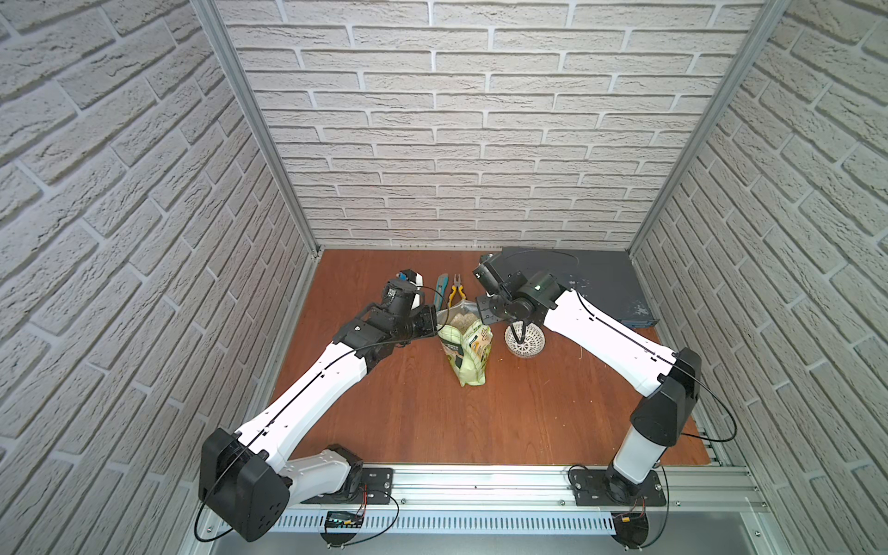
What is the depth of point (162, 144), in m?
0.610
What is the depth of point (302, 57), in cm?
79.4
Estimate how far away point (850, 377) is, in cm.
57.2
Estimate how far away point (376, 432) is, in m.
0.833
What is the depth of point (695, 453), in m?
0.809
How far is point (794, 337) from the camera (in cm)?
66.7
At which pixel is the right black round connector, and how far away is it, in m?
(632, 531), 0.716 m
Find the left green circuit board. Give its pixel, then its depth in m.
(333, 519), 0.738 m
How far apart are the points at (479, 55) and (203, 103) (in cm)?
62.0
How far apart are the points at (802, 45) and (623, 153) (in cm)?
38.4
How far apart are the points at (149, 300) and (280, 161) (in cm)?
55.5
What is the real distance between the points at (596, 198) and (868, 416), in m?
0.780
